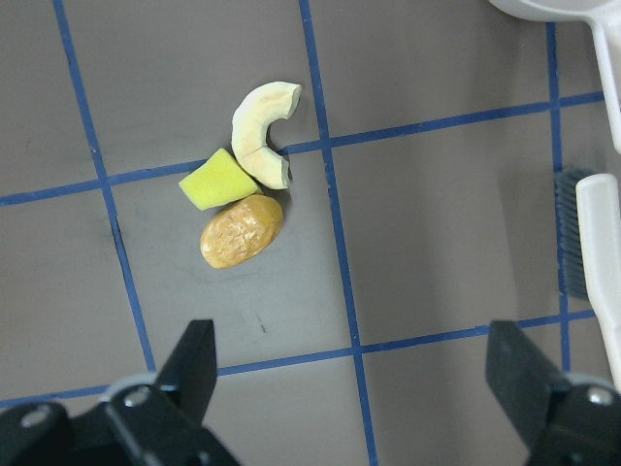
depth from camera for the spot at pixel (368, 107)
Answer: I'd estimate 18.4 in.
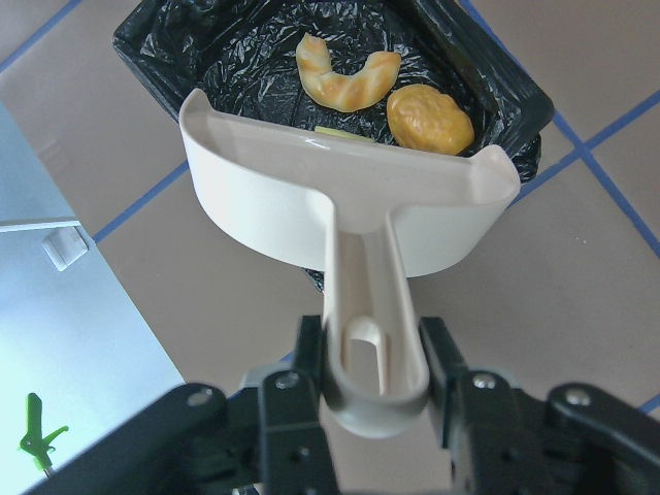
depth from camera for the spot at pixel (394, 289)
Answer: I'd estimate 6.5 in.
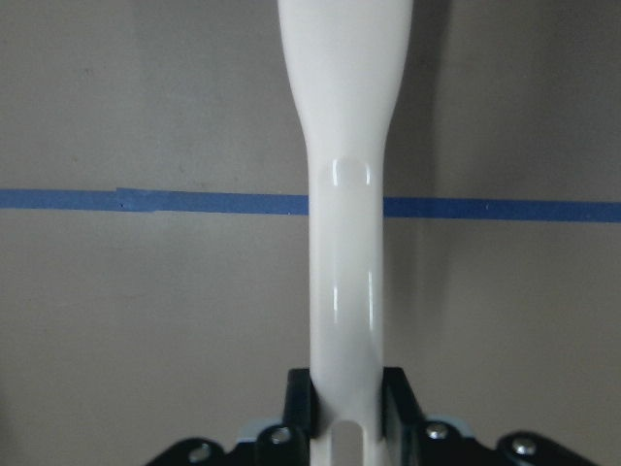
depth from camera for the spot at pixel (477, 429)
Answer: I'd estimate 10.1 in.
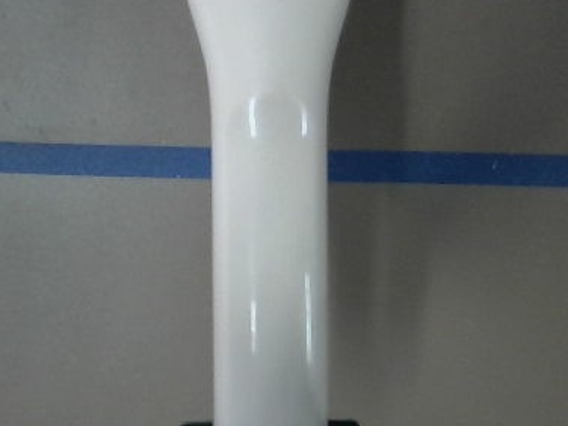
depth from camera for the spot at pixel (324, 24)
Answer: I'd estimate 5.5 in.
